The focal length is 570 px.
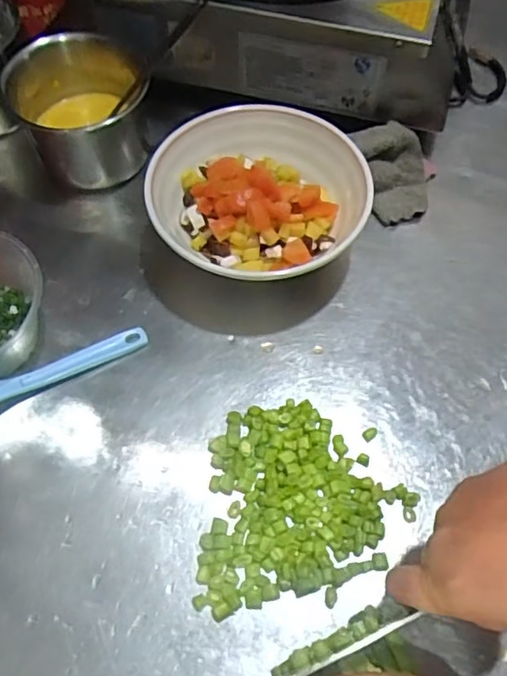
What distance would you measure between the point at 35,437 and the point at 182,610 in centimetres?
18.0

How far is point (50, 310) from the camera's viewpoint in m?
0.54

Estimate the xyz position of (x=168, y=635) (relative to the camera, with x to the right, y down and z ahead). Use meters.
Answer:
(-0.059, 0.209, 0.403)

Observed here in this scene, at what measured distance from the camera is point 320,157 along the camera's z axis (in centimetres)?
54.4

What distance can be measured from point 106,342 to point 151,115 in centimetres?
31.6

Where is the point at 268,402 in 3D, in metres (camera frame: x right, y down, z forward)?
(0.013, 0.054, 0.485)

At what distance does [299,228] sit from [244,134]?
12.3cm

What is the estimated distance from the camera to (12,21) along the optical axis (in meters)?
0.61

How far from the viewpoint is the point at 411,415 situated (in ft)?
1.58

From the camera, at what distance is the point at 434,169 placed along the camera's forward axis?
61.6cm

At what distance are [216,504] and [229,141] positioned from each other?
335mm

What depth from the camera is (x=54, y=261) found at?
22.23 inches

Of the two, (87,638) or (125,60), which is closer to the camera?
(87,638)

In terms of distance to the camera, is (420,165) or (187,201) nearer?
(187,201)

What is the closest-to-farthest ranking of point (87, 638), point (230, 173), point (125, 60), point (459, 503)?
1. point (459, 503)
2. point (87, 638)
3. point (230, 173)
4. point (125, 60)

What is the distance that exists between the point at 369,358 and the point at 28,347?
11.87 inches

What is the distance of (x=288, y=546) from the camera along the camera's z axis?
1.384ft

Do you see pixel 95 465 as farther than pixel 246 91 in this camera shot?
No

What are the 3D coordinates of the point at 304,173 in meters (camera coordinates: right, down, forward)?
(0.050, -0.161, 0.559)

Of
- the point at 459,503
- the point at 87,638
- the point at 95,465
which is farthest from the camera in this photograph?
the point at 95,465

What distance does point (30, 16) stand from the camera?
675 millimetres

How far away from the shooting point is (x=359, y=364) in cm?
50.8

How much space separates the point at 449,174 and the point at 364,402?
29.0 cm
